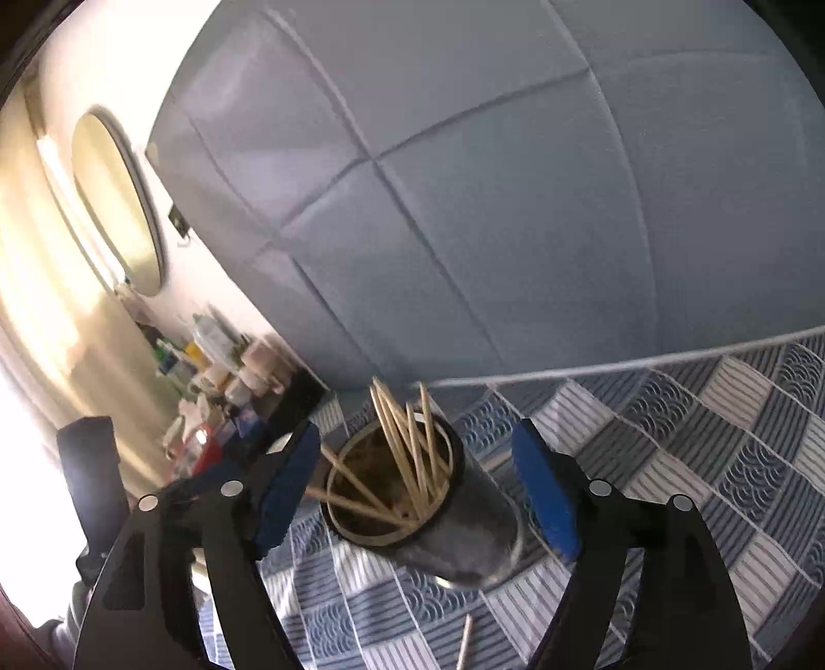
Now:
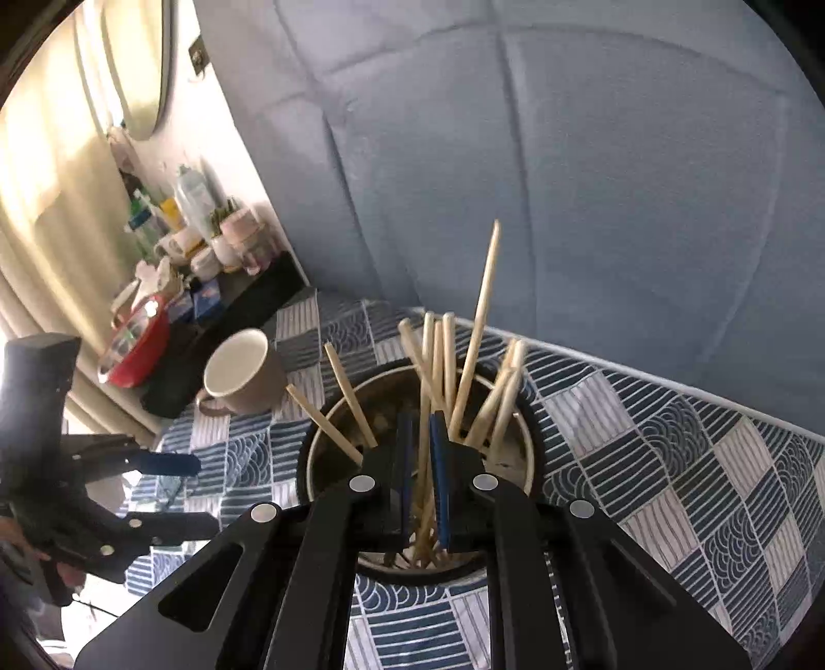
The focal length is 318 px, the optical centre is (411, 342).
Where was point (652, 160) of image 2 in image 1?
[515, 204]
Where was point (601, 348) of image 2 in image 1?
[567, 361]
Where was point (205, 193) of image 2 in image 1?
[221, 334]
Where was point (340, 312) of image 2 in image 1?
[358, 404]
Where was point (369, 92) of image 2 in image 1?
[315, 234]
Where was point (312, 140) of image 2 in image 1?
[290, 278]
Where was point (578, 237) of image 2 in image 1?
[496, 286]
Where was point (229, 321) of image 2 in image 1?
[271, 433]
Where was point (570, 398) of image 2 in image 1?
[549, 411]
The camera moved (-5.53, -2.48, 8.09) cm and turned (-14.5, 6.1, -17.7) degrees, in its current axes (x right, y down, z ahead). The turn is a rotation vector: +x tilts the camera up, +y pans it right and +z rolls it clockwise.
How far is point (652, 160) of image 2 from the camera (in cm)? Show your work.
Same point in image 1: (515, 204)
Lens distortion: too large to triangulate
Depth ~ 13.9 cm
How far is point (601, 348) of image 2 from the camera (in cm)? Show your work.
Same point in image 1: (567, 361)
Lens distortion: too large to triangulate
Depth ~ 29.2 cm
